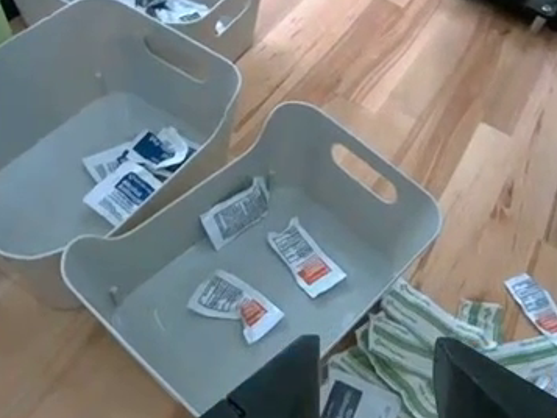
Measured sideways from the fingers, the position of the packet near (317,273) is two centimetres to the left.
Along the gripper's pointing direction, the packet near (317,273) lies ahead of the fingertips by twenty-five centimetres.
